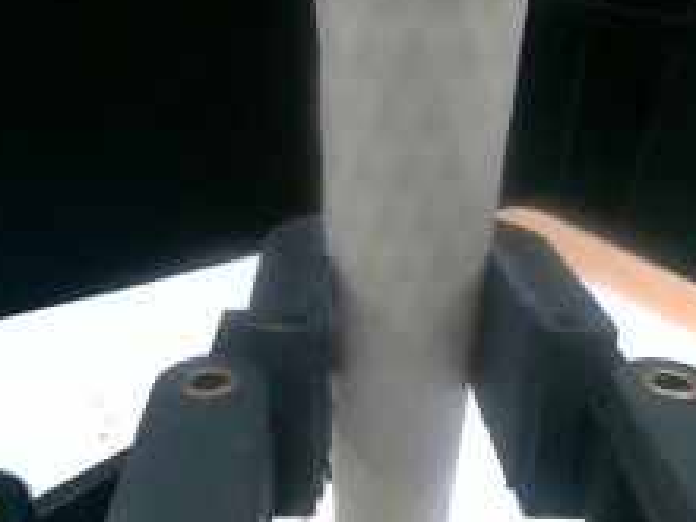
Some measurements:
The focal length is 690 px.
1. How far does the camera sit from the point at 653,20?
(A) 453.5 centimeters (B) 114.8 centimeters (C) 228.1 centimeters (D) 57.7 centimeters
(B)
2. What distance is the point at 74,248 from the camera at?
(A) 147.6 centimeters (B) 97.1 centimeters
(B)
3. Checking: how far is the point at 653,20 from the point at 526,409?
(A) 69.0 centimeters (B) 38.1 centimeters (C) 226.0 centimeters (D) 124.8 centimeters
(D)
4. In three-dimensional space, how far apart are the point at 324,270 and the point at 74,248?
(A) 24.7 centimeters (B) 96.2 centimeters (C) 190.0 centimeters (D) 48.7 centimeters
(B)
